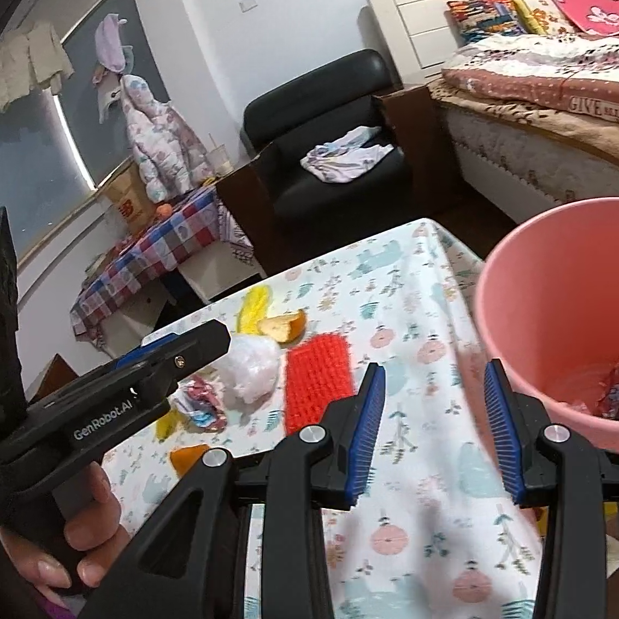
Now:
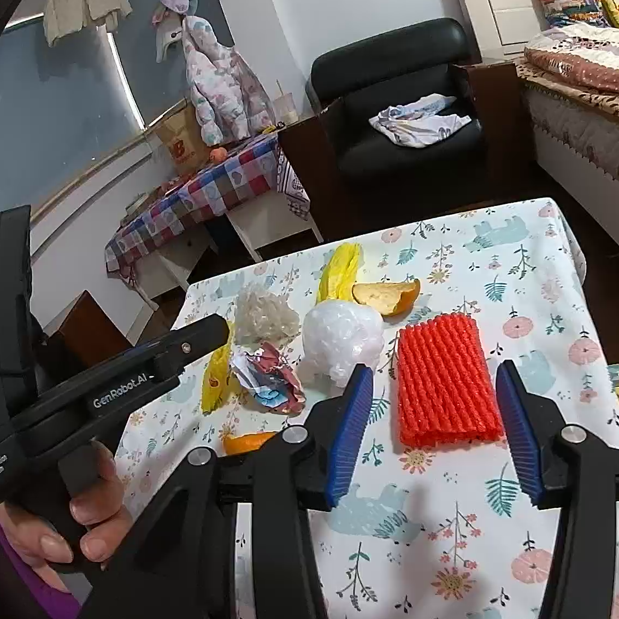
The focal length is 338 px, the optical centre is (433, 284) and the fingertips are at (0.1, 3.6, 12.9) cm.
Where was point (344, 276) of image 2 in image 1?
[253, 314]
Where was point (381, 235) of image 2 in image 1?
[285, 275]
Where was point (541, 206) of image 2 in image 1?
[415, 227]
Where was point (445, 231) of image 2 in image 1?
[335, 263]
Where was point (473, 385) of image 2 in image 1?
[335, 391]
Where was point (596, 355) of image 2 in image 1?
[441, 354]
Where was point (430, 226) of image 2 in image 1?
[323, 261]
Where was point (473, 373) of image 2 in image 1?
[336, 381]
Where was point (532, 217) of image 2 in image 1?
[407, 239]
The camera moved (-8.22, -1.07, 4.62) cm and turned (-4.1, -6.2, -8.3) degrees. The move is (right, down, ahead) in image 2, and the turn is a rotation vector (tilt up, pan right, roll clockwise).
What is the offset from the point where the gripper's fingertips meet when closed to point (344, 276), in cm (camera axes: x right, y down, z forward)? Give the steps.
Same point in image 1: (253, 314)
Lens distortion: too large to triangulate
Depth by eye ≈ 31.9 cm
Right of the camera ≈ -8.6 cm
Down from the camera ≈ -0.8 cm
From the fingertips = (right, down, depth) - fingertips = (-8.6, -0.8, 31.9) - (0.1, 3.6, 12.9) = (-8.7, -4.4, 19.0) cm
Between the fingers? no
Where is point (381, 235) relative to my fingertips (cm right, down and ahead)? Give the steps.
Same point in image 1: (285, 275)
Lens distortion: too large to triangulate
Depth by eye ≈ 37.5 cm
Right of the camera = (x - centre x) · depth / focal length = (381 - 433) · 37.5 / 338 = -5.8 cm
Down from the camera = (y - centre y) · depth / focal length = (235 - 284) · 37.5 / 338 = -5.4 cm
From the fingertips = (right, down, depth) - fingertips = (-5.8, -5.4, 37.5) - (0.1, 3.6, 12.9) = (-5.9, -9.0, 24.6) cm
Between the fingers? no
